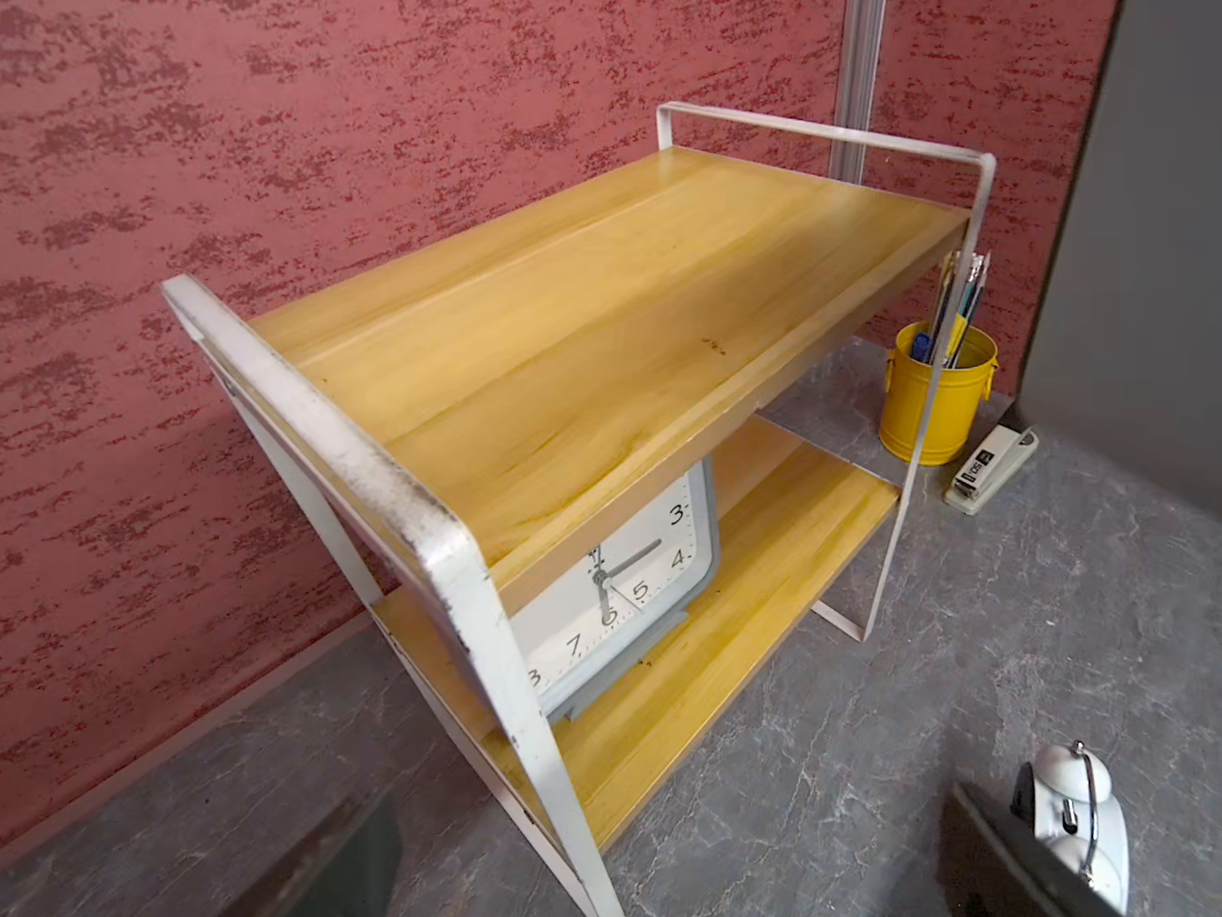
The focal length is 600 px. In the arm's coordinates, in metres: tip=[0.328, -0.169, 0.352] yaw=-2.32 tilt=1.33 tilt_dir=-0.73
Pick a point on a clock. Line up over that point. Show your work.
Clock: pixel (613, 603)
Going straight down, the gripper lands: below the image
Error right in the image ≈ -0.037 m
Error up in the image ≈ 0.154 m
Image right, in the arm's axes = (cos(yaw), sin(yaw)) = (cos(-2.32), sin(-2.32)) = (-0.681, -0.732)
Image up, in the arm's axes = (-sin(yaw), cos(yaw)) = (0.732, -0.681)
Move = error right × image right + error up × image up = -0.037 × (-0.681, -0.732) + 0.154 × (0.732, -0.681) = (0.138, -0.078) m
Target = tip + move = (0.328, -0.169) + (0.138, -0.078) = (0.466, -0.247) m
Distance to move = √(0.138² + (-0.078)²) = 0.159 m
Lined up already (within 0.02 m)? 0.159 ≥ 0.02, so no
